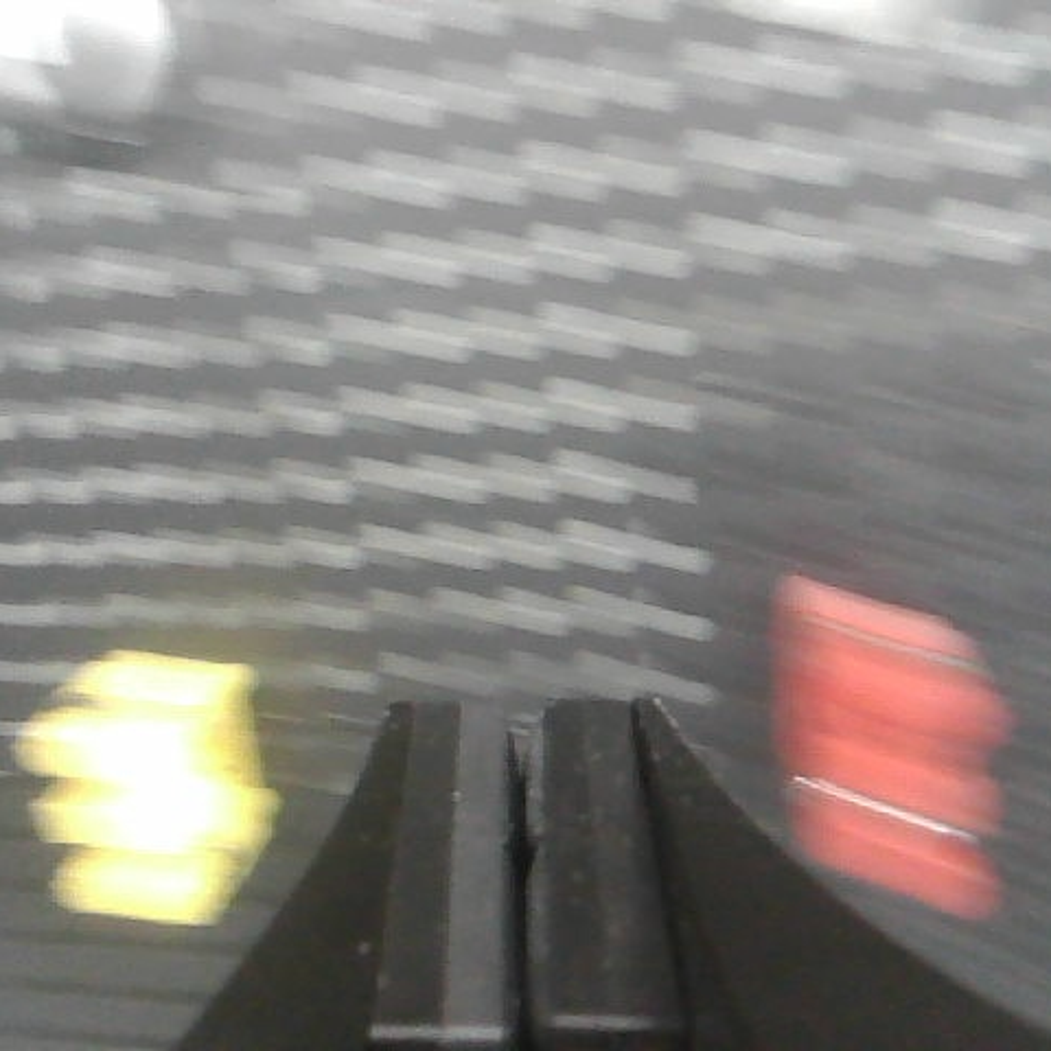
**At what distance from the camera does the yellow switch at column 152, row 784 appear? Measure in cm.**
23.8 centimetres

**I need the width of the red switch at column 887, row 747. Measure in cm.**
4.7 centimetres

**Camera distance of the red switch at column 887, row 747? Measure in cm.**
23.1 centimetres

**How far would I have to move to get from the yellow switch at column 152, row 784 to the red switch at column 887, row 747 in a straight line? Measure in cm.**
15.8 centimetres

